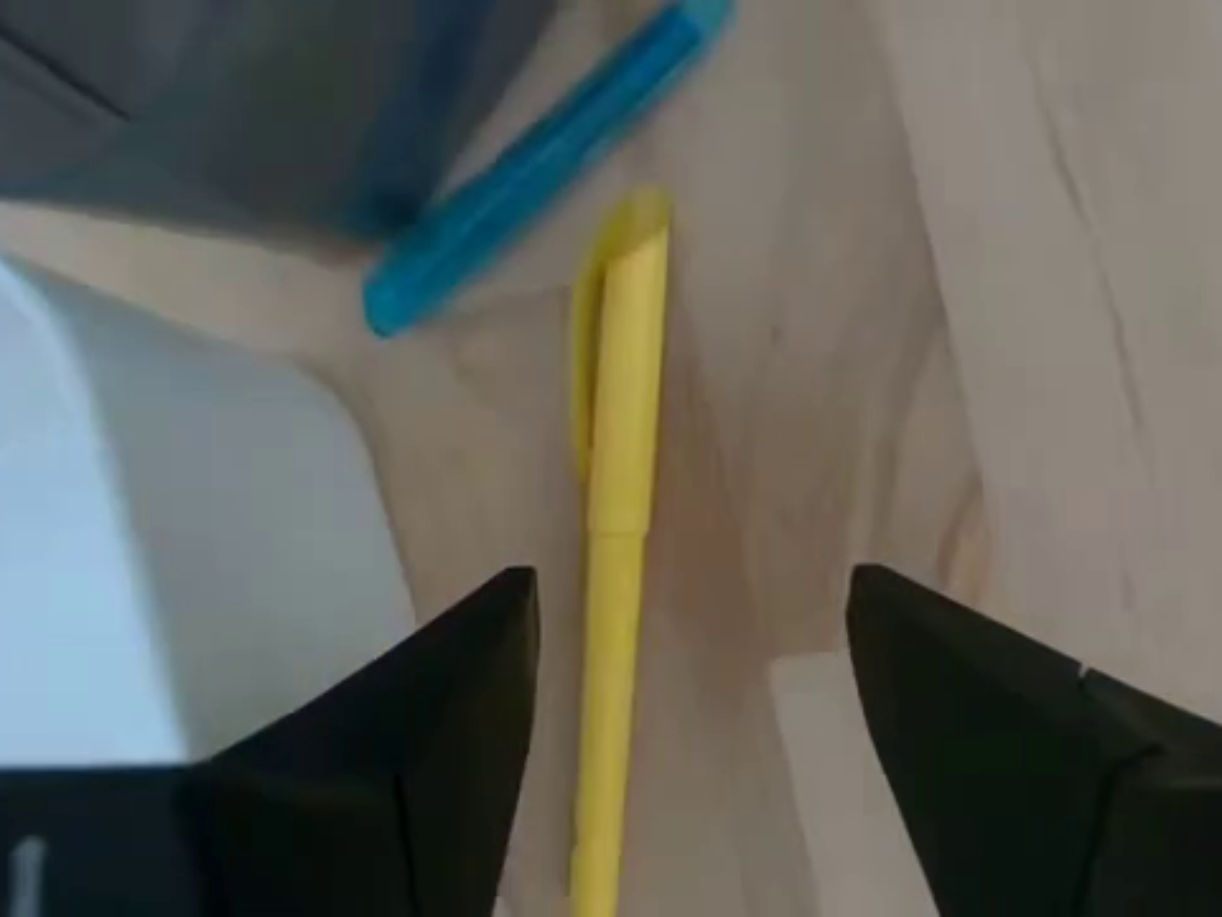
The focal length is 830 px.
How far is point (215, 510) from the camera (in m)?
0.10
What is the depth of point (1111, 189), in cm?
15.0
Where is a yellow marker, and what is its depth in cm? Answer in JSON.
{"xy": [617, 510], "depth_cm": 15.1}
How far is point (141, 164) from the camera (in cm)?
9.0
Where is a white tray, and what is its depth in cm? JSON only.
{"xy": [59, 510], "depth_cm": 16.8}
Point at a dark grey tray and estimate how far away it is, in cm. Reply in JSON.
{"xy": [187, 103], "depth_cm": 8.7}
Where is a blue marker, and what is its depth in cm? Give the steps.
Position in the image: (543, 166)
Edge pixels: (523, 132), (570, 186)
Size in pixels = √((570 − 523)² + (186 − 132)²) = 72 px
Real size ≈ 1.3 cm
Distance = focal length × real size ÷ size in pixels = 830 × 1.3 ÷ 72 = 15.0 cm
